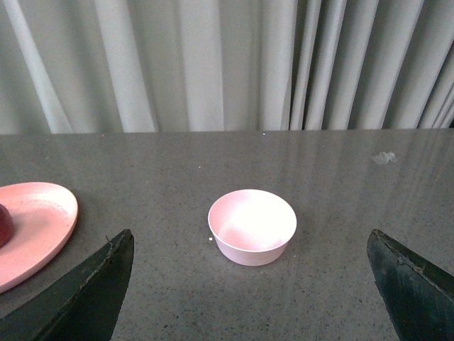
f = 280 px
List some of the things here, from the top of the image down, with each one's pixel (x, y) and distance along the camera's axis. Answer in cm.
- white curtain: [72, 66]; 64.7 cm
- pink plate: [44, 215]; 45.3 cm
- dark red ball: [6, 222]; 40.3 cm
- pink bowl: [249, 226]; 43.5 cm

